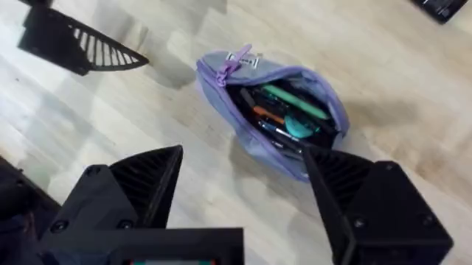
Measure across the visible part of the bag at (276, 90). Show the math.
Real size ≈ 10.7 cm
Edges: (239, 138), (297, 65)
Size in the image = √((297 − 239)² + (138 − 65)²) = 93 px
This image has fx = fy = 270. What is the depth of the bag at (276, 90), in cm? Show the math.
Depth = focal length × real size / size in the image = 270 × 10.7 / 93 = 31.1 cm
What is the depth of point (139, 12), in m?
0.42
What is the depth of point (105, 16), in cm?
42.9
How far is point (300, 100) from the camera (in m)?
0.34
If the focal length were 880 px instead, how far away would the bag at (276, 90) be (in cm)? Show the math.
Depth = focal length × real size / size in the image = 880 × 10.7 / 93 = 101.2 cm
